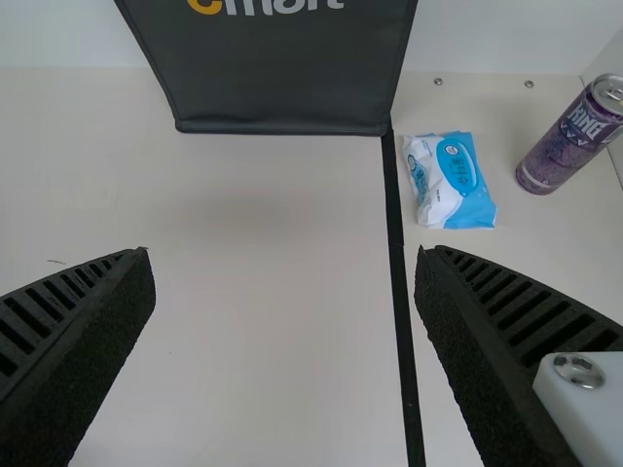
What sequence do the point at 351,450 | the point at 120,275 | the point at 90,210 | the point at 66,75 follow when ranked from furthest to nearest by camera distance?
1. the point at 66,75
2. the point at 90,210
3. the point at 351,450
4. the point at 120,275

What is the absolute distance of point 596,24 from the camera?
525 millimetres

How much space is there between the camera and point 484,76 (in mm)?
598

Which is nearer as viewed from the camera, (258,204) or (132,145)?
(258,204)

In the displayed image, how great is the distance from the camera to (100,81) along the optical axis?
0.581 metres

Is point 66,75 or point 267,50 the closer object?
point 267,50

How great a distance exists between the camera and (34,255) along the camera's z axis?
459 mm

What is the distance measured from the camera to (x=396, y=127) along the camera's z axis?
21.64 inches

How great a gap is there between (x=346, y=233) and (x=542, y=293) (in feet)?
1.286

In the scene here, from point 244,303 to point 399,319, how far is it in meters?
0.176

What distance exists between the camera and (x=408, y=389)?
0.399 m

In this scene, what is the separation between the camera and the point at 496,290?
0.090 meters

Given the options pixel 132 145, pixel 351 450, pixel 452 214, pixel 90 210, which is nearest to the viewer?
pixel 351 450

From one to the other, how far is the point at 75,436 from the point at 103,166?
51.6 centimetres

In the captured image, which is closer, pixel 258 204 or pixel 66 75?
pixel 258 204

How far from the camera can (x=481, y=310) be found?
8.3cm

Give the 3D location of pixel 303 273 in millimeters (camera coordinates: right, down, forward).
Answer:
(-11, 48, 452)

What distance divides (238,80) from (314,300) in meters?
0.280

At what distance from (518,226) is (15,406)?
1.721ft

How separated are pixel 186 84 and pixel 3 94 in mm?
320

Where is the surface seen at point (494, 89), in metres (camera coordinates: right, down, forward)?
(0.280, -0.221, 0.585)

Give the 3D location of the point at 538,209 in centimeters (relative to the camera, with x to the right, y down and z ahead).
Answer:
(29.5, -3.0, 49.3)

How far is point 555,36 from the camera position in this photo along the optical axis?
542 mm
